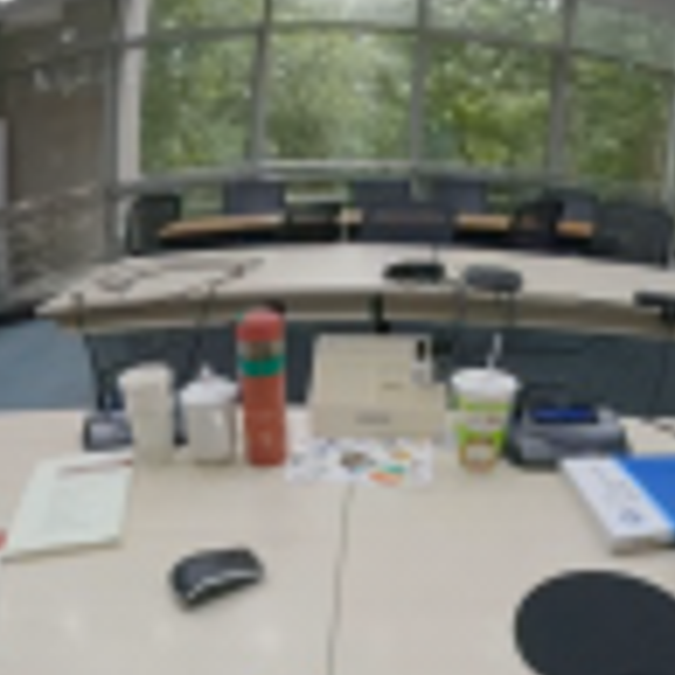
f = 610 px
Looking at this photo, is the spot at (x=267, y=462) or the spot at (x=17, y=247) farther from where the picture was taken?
the spot at (x=17, y=247)
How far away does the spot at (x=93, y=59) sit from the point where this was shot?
roughly 4.98 m
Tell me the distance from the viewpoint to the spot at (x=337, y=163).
roughly 5.49 m
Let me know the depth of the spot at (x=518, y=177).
roughly 5.47 m
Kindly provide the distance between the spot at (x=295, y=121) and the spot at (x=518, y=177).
roughly 2.11 m
